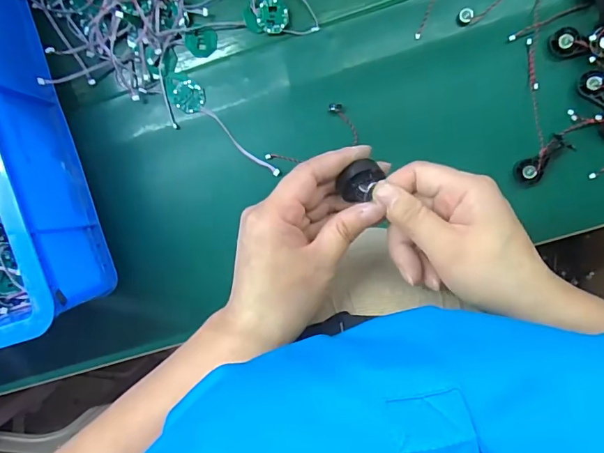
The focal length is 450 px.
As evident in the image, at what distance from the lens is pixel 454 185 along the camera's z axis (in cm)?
25.2

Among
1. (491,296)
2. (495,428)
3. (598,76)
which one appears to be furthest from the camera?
(598,76)

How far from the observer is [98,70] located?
514 mm

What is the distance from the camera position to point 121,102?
20.75 inches

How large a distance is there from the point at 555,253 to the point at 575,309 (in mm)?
831

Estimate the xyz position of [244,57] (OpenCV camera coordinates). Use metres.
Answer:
(-0.065, -0.192, 0.505)

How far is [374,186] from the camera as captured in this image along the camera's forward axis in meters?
0.268

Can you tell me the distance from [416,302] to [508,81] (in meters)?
0.328

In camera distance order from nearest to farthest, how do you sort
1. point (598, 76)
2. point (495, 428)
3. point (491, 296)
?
point (495, 428)
point (491, 296)
point (598, 76)

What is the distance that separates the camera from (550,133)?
483mm

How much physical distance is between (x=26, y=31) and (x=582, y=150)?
0.630 m

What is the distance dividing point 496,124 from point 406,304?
11.94 inches

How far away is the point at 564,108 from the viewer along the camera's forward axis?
0.481 m

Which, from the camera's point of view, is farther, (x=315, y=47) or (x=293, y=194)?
(x=315, y=47)

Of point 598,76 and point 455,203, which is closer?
point 455,203

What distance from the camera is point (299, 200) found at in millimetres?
252

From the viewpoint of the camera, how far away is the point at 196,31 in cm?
50.1

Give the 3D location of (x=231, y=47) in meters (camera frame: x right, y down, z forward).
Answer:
(-0.080, -0.205, 0.509)

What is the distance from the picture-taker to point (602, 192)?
493mm

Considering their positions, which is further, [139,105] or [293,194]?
[139,105]

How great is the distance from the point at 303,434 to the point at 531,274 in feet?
0.493

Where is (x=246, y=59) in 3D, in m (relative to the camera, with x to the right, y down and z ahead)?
(-0.063, -0.189, 0.505)
